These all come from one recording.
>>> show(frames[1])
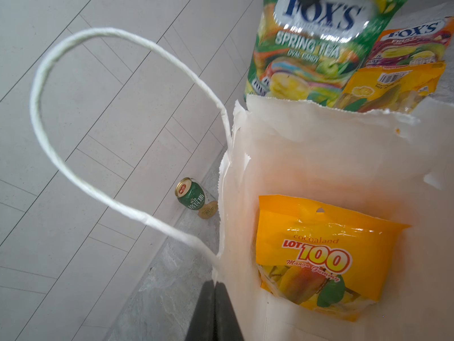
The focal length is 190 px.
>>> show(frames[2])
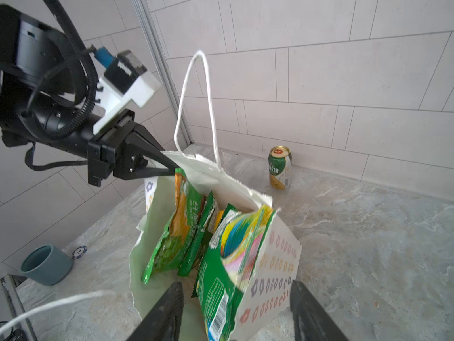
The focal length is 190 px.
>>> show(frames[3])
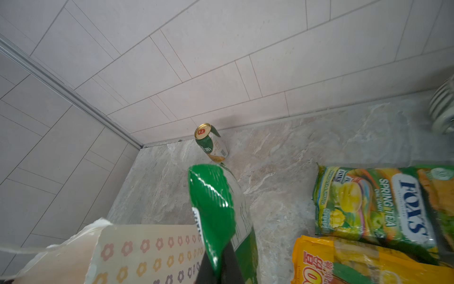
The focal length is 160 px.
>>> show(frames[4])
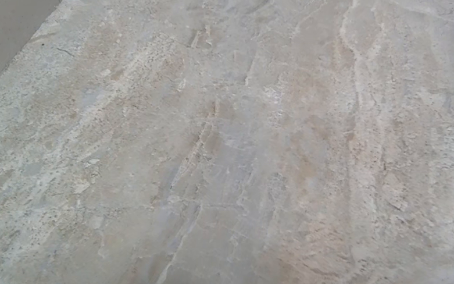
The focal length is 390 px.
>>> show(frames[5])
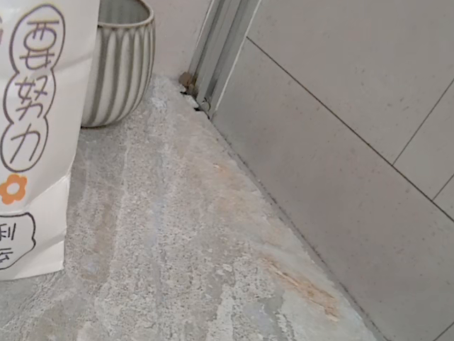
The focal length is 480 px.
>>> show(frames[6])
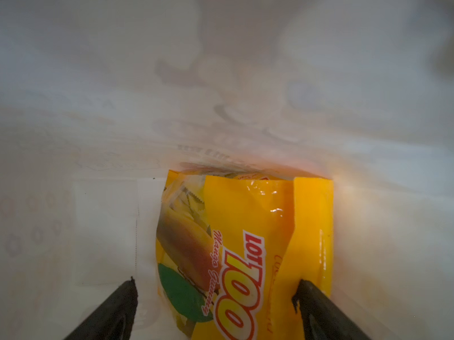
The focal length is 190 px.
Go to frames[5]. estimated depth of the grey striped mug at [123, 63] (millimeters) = 331
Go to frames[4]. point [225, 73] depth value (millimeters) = 260
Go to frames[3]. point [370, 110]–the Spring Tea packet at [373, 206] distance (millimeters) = 231
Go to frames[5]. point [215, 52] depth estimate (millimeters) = 518
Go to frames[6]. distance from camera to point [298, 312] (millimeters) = 96
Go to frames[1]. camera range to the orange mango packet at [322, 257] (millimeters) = 211
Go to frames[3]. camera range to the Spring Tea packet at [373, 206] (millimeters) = 256
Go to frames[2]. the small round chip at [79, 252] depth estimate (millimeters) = 571
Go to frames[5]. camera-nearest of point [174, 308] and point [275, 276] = point [174, 308]
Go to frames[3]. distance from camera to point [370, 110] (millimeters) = 369
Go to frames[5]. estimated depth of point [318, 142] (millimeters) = 439
